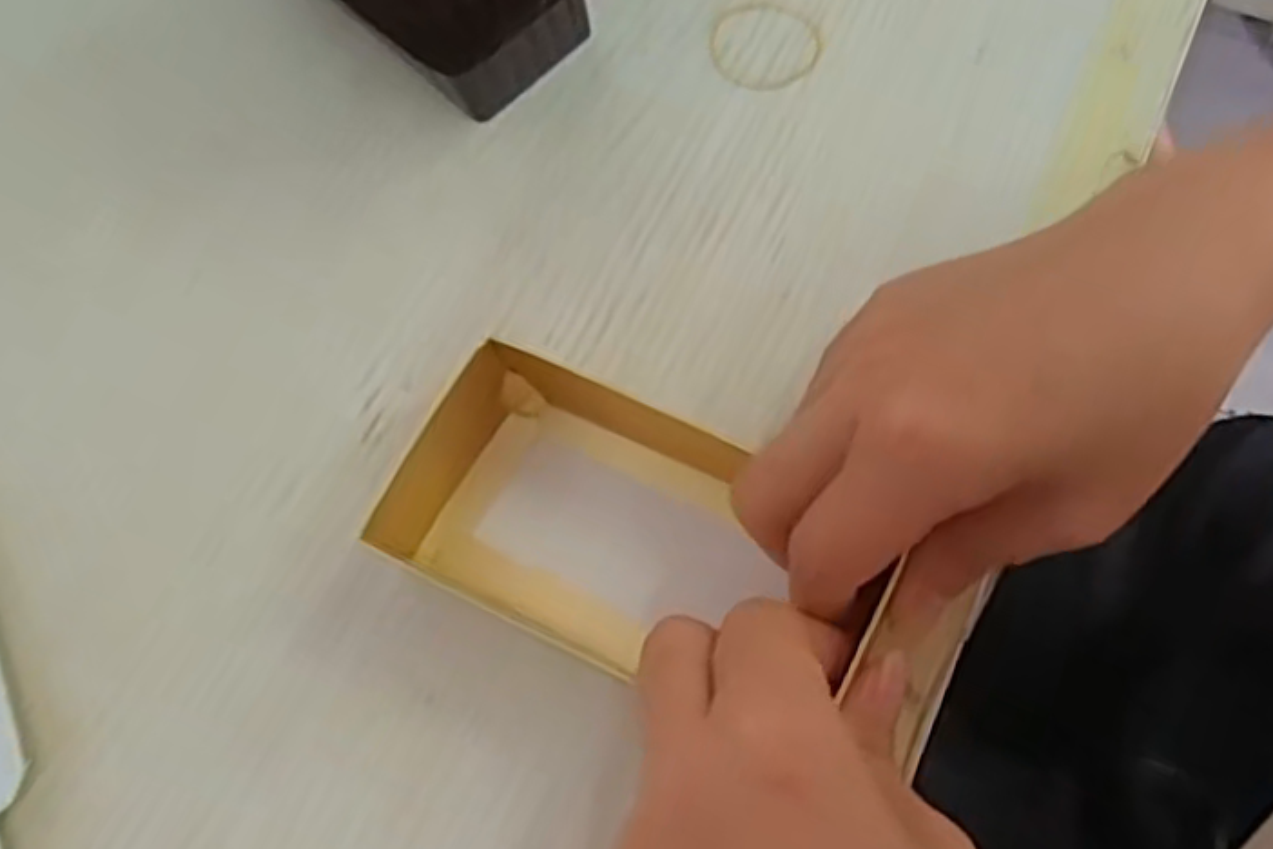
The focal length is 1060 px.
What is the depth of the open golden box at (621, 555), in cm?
25.4
